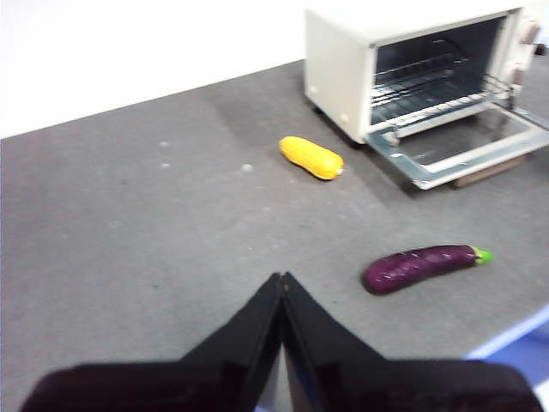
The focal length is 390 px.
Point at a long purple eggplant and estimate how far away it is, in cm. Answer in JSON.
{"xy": [416, 267], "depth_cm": 46.4}
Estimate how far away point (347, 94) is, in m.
0.648
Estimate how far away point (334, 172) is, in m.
0.619
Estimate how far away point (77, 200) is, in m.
0.641
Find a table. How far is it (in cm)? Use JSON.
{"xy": [129, 223], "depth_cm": 59.3}
